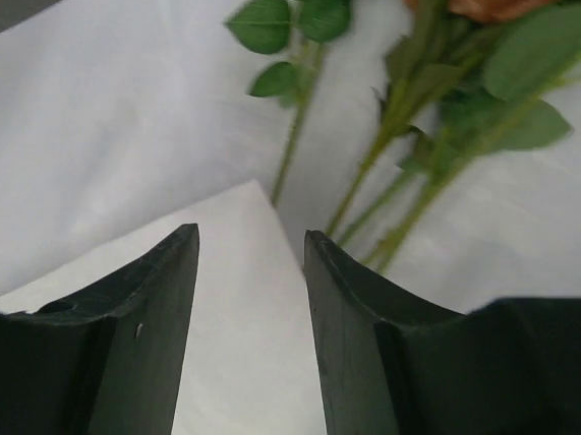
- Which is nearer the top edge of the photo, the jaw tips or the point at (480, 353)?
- The jaw tips
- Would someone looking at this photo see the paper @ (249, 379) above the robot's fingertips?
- No
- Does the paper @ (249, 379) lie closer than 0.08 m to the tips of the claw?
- No
